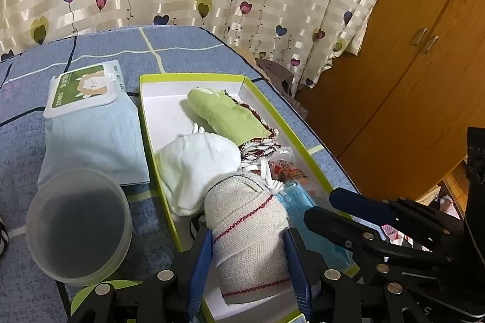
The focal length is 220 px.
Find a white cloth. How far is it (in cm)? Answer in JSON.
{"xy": [246, 218], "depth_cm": 10.9}
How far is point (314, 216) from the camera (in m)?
0.14
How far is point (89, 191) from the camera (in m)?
0.10
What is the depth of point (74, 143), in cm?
11.4
